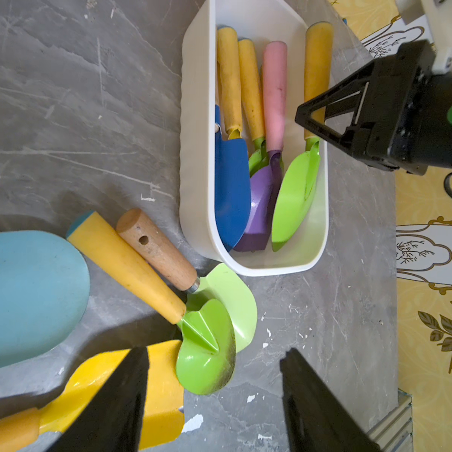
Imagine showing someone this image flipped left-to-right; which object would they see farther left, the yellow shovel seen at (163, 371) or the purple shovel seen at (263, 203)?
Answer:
the purple shovel
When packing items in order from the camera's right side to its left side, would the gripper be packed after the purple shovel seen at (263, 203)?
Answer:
yes
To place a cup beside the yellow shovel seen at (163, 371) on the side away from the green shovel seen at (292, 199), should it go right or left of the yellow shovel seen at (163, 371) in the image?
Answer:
left
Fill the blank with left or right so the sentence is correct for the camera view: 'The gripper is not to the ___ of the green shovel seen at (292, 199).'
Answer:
right
